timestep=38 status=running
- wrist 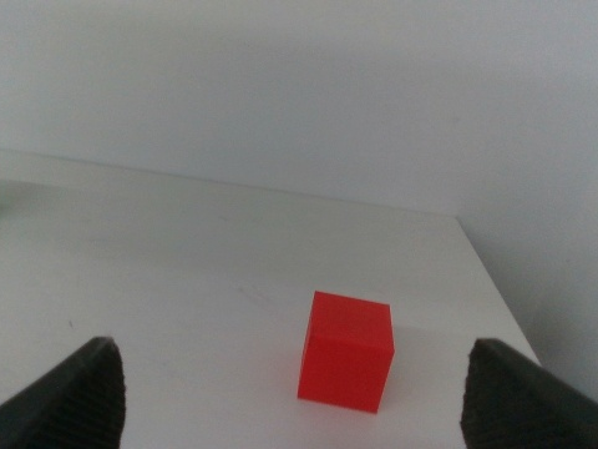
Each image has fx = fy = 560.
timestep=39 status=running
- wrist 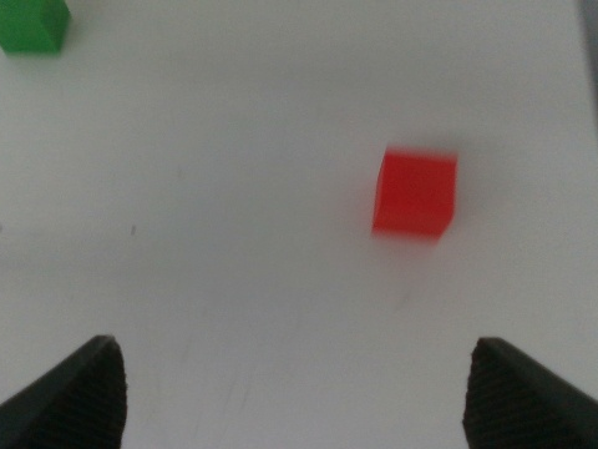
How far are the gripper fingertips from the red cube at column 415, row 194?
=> 282 mm
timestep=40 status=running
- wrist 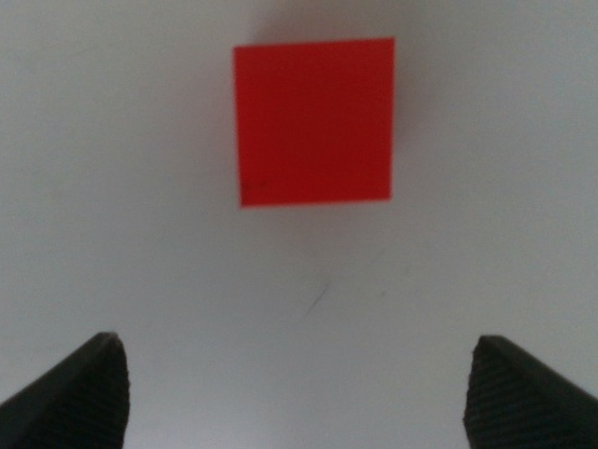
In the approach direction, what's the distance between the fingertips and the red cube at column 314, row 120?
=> 72 mm
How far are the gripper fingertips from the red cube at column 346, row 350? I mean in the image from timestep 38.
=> 216 mm
